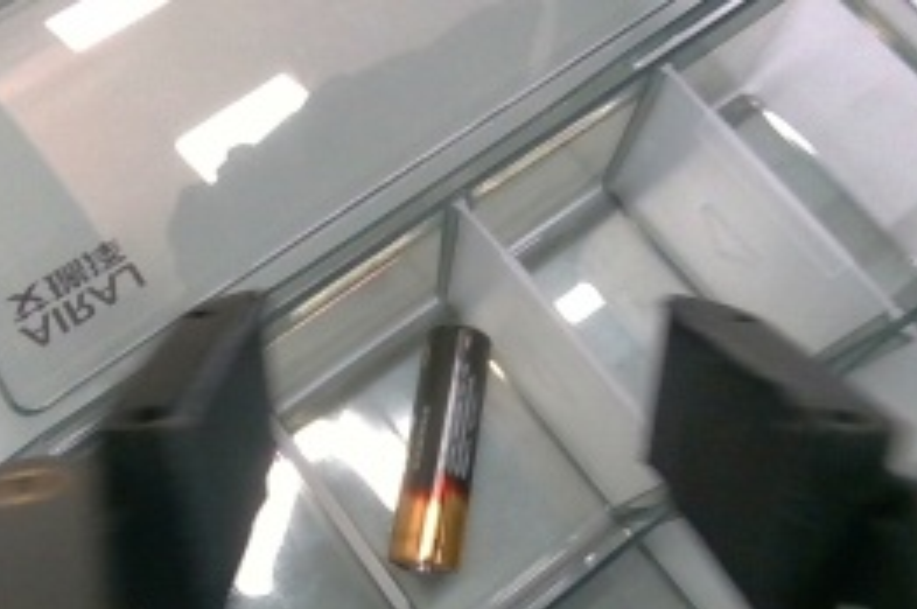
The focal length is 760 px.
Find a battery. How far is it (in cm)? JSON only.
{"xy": [432, 505], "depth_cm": 14.4}
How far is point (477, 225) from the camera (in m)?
0.130
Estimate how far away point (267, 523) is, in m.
0.157
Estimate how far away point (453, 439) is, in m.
0.149
